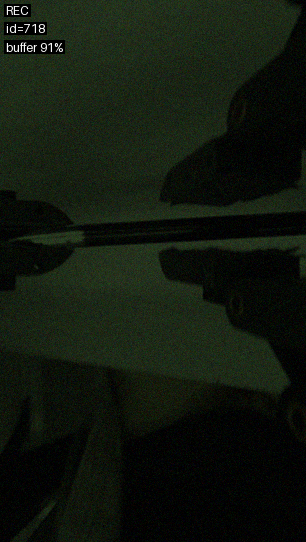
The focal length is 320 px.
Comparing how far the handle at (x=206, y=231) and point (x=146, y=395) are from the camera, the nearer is the handle at (x=206, y=231).
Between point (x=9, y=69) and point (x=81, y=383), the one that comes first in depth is point (x=9, y=69).
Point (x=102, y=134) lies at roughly 8.4 in from the camera.
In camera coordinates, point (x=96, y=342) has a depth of 9.0 in.
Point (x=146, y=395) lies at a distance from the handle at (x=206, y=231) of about 11.0 in.
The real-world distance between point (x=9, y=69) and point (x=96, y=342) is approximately 8.8 in.
